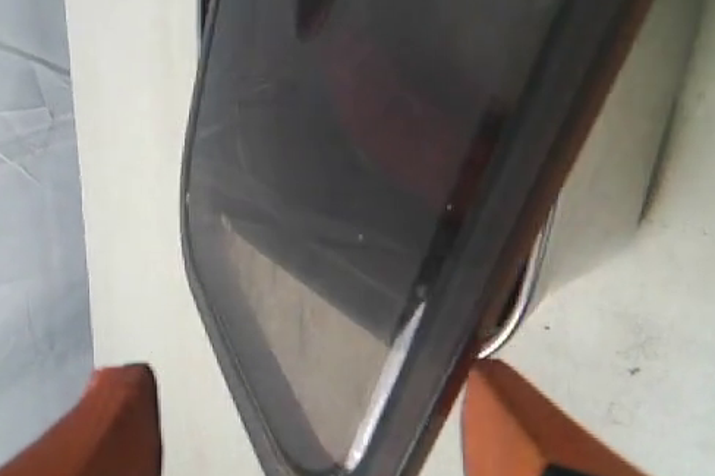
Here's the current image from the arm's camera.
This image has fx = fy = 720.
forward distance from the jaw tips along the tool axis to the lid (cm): 2.0
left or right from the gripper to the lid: right
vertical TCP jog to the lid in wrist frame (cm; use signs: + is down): -5.6
